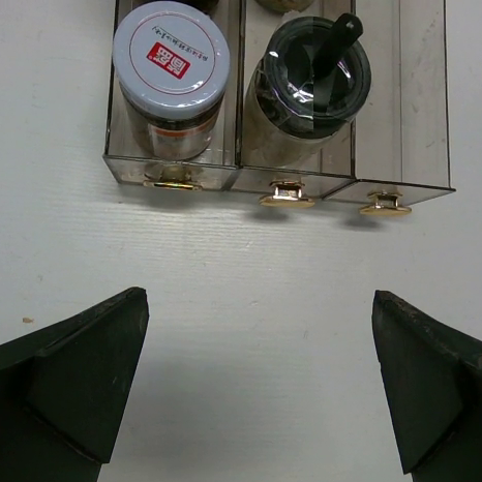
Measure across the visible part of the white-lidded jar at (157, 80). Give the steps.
Real size ≈ 5.6 cm
Edges: (119, 80), (227, 80)
Size in pixels = 227 − 119 = 108 px
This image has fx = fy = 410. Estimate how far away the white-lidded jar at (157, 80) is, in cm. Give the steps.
Distance from the camera = focal length × real size ÷ size in pixels = 410 × 5.6 ÷ 108 = 21.3 cm
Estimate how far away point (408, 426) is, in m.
0.110
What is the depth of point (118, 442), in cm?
28.2
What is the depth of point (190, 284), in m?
0.303
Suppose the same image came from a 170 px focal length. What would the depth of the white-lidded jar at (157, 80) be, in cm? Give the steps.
Distance from the camera = focal length × real size ÷ size in pixels = 170 × 5.6 ÷ 108 = 8.8 cm
